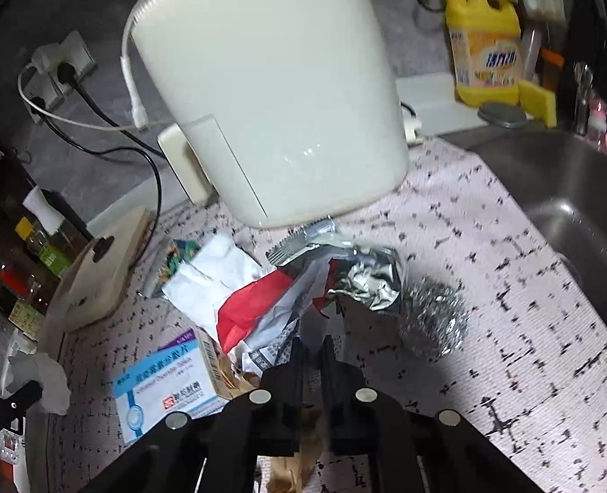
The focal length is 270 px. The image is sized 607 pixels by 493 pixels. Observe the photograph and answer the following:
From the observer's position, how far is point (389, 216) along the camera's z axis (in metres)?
0.24

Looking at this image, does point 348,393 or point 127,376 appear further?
point 127,376

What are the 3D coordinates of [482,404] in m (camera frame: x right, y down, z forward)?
(0.107, 0.091, 0.115)

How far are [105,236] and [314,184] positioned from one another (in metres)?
0.42

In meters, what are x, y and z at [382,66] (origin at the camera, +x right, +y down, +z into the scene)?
(0.061, -0.145, 0.177)

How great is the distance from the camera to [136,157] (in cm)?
40.2

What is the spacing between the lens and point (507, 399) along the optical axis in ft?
0.36

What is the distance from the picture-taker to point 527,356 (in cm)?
11.9

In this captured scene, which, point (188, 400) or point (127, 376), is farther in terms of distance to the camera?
point (127, 376)

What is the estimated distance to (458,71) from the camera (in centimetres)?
33.3

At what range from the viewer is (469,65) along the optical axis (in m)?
0.30

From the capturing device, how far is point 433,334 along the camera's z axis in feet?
0.44

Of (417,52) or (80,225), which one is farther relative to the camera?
(80,225)

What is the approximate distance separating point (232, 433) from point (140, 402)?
170mm

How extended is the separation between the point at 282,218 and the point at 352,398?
19.7 centimetres

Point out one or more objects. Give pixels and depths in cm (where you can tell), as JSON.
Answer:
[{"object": "sink", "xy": [597, 236]}, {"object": "steel scourer", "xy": [438, 324], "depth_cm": 13.5}, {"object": "mat", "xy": [509, 324], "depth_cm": 13.8}]

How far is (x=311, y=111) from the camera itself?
18.2 cm

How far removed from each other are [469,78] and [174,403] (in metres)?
0.55
